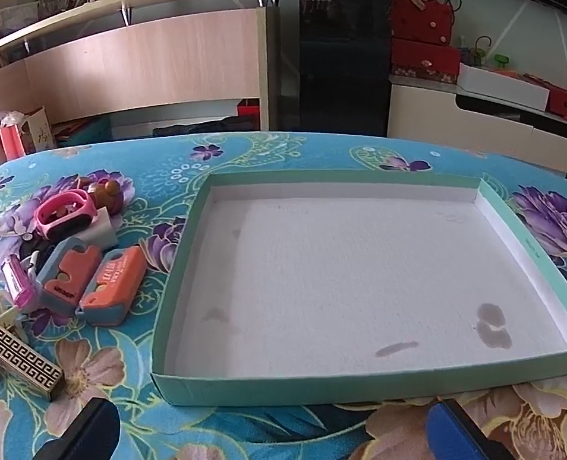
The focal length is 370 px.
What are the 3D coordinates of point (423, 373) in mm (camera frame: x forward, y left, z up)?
(167, -73, -71)

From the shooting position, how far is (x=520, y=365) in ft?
0.561

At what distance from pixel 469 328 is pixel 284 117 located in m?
1.491

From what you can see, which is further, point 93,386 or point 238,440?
point 93,386

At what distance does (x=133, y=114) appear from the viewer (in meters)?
1.700

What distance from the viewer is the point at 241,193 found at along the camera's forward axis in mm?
365

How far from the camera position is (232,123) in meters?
1.412

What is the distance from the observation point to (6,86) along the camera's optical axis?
1.227m

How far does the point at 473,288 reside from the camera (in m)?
0.257

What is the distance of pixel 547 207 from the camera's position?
36.5cm

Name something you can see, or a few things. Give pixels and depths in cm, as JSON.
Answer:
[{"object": "teal tray", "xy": [534, 251], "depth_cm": 26.4}]

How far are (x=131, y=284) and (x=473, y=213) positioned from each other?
1.092ft

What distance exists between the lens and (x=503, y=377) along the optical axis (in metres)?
0.176

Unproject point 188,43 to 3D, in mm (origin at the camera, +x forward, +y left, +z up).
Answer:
(1340, 378, 792)

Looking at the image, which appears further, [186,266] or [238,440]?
[186,266]

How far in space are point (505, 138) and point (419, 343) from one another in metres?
1.452

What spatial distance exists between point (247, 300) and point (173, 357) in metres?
0.068

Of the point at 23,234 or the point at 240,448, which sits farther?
the point at 23,234
